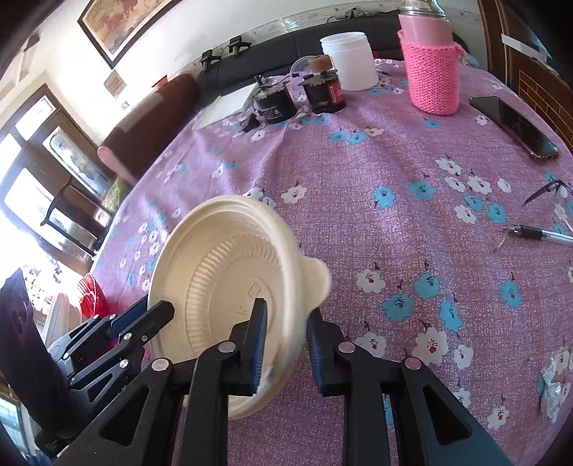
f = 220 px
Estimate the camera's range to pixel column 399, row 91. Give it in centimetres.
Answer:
Around 25.9 cm.
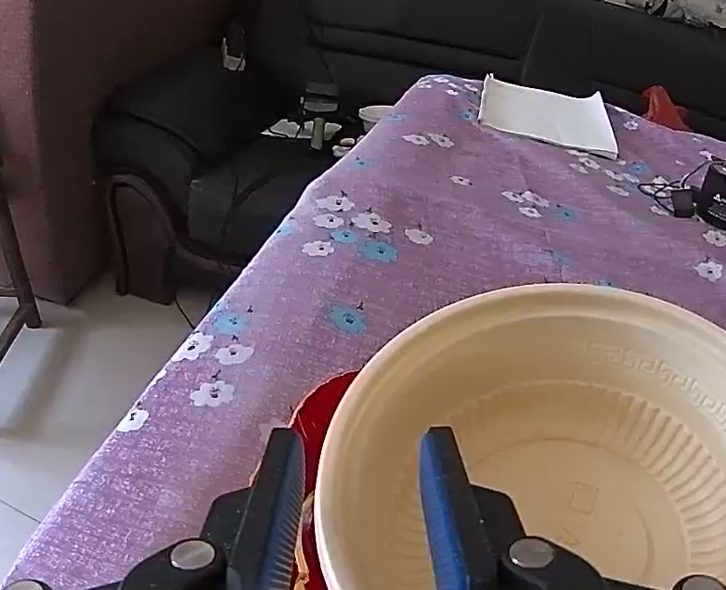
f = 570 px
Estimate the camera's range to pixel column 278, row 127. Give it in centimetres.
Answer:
Around 145.0 cm.
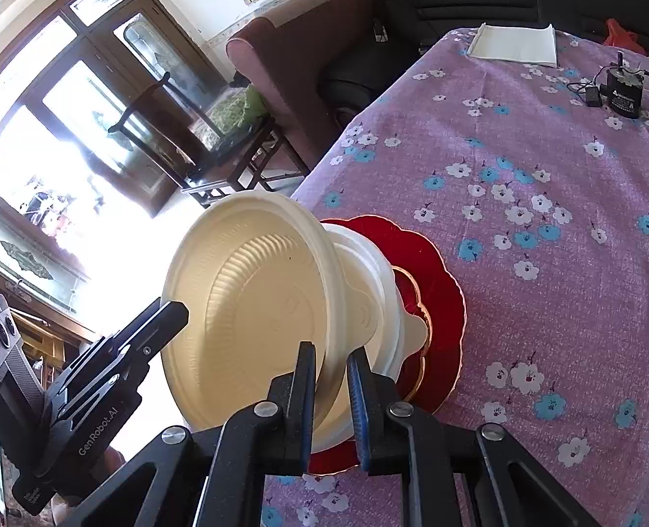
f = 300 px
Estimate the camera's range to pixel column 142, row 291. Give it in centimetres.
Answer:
Around 202.9 cm.
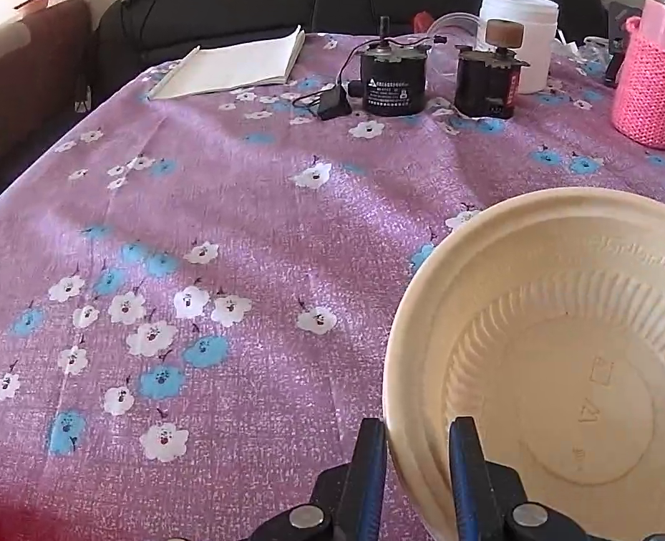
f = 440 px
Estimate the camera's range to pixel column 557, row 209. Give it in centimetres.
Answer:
Around 14.4 cm.
